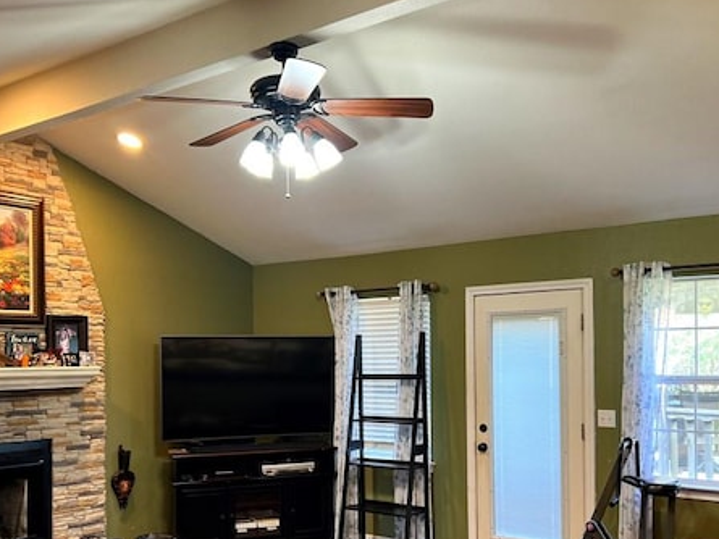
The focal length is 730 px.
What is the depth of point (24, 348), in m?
4.97
